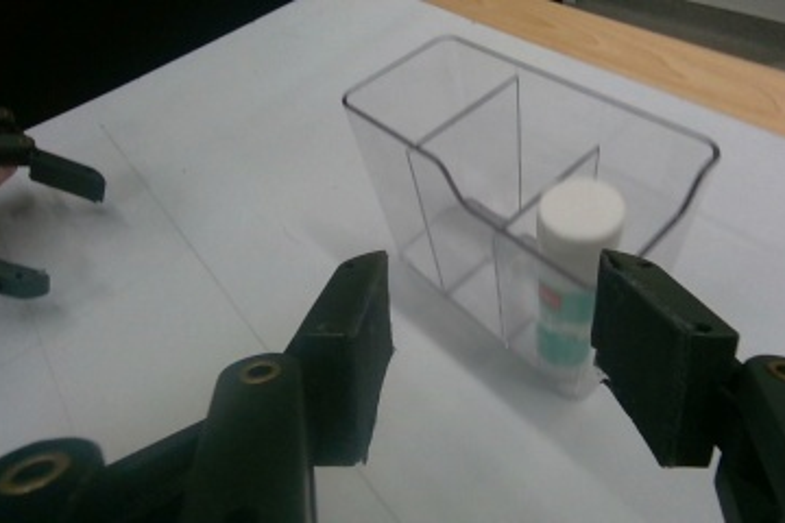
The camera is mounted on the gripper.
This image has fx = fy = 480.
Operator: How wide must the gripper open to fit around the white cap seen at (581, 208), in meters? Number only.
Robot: 0.025
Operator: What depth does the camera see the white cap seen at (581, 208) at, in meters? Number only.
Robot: 0.143
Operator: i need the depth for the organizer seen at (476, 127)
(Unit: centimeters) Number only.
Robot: 19.6
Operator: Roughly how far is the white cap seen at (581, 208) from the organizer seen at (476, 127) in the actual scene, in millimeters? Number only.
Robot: 72
